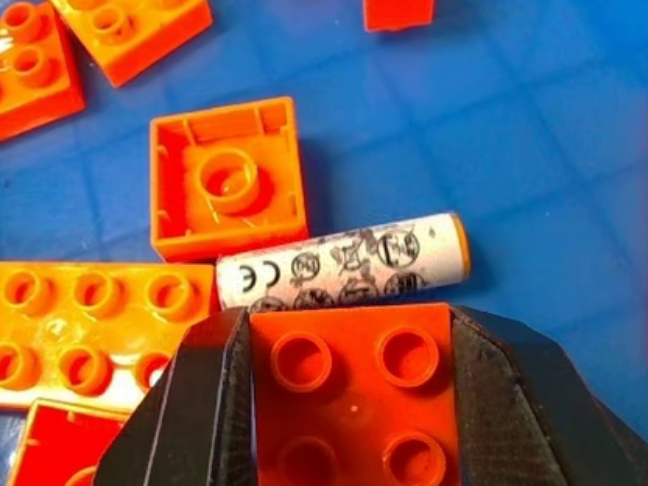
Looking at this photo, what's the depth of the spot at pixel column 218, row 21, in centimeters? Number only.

16.5

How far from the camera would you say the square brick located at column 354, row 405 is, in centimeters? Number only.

10.0

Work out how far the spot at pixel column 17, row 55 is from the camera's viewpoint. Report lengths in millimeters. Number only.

151

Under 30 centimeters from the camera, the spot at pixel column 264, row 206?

yes

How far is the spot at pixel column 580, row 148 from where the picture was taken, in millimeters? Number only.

143

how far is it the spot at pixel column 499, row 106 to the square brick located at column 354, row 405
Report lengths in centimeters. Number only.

8.4

